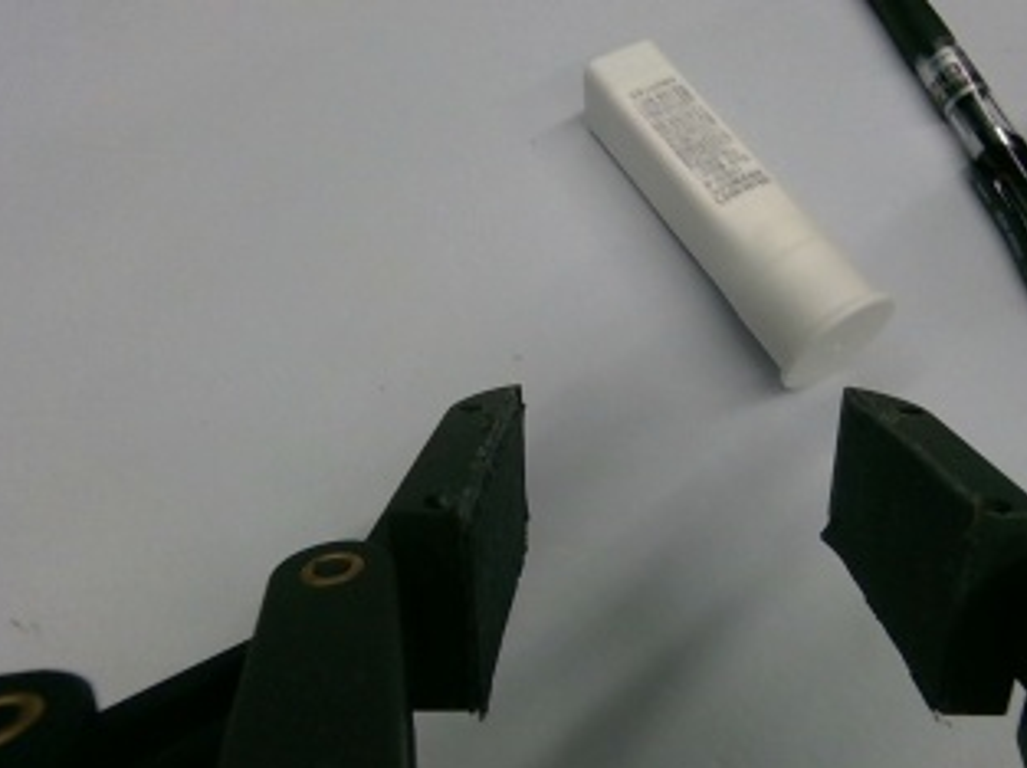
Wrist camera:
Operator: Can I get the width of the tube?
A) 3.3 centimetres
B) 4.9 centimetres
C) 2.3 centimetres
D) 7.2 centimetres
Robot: C
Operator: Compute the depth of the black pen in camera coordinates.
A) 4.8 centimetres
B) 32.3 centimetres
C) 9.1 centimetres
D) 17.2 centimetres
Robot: D
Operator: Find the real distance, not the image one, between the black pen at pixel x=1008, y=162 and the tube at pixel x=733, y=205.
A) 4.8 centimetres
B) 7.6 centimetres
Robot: B
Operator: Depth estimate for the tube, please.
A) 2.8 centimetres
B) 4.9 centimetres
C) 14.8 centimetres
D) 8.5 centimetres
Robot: C
